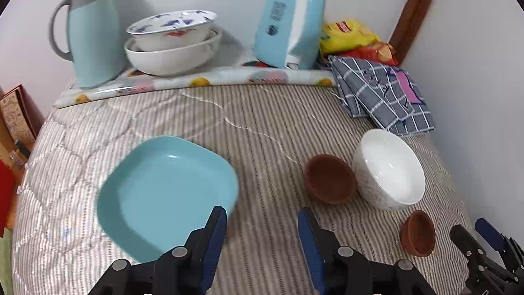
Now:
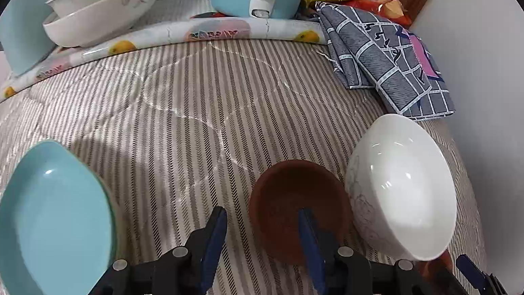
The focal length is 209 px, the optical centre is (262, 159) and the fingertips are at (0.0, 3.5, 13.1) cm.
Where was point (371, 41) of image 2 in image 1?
[366, 84]
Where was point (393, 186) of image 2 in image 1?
[384, 175]
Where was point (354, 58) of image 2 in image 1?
[355, 96]
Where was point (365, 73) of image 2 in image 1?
[362, 106]
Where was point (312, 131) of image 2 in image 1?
[331, 144]
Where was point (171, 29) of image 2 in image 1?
[235, 74]
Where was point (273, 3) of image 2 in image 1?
[301, 58]
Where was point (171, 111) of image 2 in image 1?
[247, 129]
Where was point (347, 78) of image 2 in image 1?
[351, 110]
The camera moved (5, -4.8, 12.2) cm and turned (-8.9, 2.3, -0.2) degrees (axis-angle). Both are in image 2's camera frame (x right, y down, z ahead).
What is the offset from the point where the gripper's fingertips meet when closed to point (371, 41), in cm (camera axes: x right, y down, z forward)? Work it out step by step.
Match in image 1: (366, 84)
Lens distortion: too large to triangulate
Estimated depth ~ 19.6 cm
Right of the camera ~ 13.2 cm
Down from the camera ~ -14.2 cm
Offset = (right, down, depth) - fingertips = (13.2, -14.2, 19.6) - (0.0, 3.5, 13.1) = (13.2, -17.7, 6.5) cm
Between the fingers? no
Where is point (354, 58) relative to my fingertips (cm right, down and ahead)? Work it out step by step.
Match in image 1: (355, 96)
Lens distortion: too large to triangulate
Estimated depth ~ 22.2 cm
Right of the camera ~ 11.6 cm
Down from the camera ~ -12.8 cm
Offset = (right, down, depth) - fingertips = (11.6, -12.8, 22.2) - (0.0, 3.5, 13.1) = (11.6, -16.3, 9.1) cm
Between the fingers? no
